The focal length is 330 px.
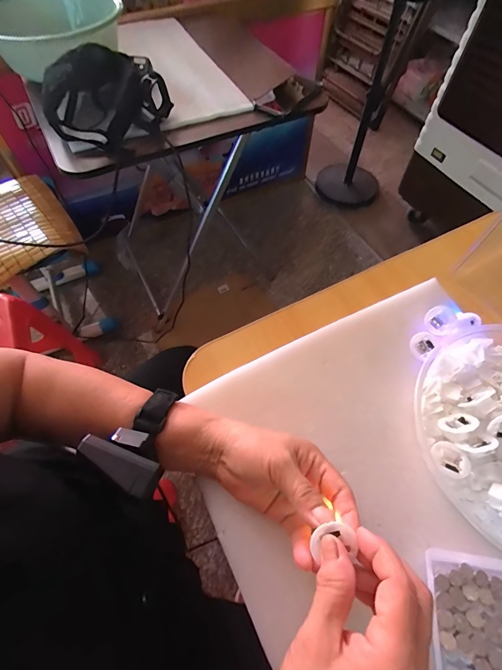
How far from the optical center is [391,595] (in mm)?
189

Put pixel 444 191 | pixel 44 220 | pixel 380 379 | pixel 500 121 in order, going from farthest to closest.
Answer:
1. pixel 444 191
2. pixel 500 121
3. pixel 44 220
4. pixel 380 379

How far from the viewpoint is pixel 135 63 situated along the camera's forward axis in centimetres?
70.4

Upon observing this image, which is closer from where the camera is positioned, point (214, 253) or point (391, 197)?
point (214, 253)

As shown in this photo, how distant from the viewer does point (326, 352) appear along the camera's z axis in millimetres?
370

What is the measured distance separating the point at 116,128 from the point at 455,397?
0.69 metres

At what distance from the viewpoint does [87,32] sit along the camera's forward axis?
67.2cm

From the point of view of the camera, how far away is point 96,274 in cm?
133.4

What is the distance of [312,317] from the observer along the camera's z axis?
0.43 m

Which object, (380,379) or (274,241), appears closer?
(380,379)

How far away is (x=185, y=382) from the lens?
0.39 metres

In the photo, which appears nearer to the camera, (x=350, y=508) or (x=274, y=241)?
(x=350, y=508)

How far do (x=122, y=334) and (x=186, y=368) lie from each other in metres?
0.94

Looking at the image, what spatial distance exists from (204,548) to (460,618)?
2.584ft

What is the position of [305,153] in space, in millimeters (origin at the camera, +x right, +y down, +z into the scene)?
(249, -830, 1515)

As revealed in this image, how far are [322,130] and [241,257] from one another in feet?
3.31

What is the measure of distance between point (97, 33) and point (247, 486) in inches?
35.80

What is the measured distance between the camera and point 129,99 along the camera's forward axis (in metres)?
0.61

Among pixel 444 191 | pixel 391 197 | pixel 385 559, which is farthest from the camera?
pixel 391 197

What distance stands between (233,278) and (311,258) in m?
0.38

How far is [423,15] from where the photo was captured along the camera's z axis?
1494mm

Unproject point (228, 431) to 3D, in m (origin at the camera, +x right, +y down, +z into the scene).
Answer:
(-0.020, 0.085, 0.293)

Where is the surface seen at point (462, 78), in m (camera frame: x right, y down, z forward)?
(0.659, -0.801, 1.034)
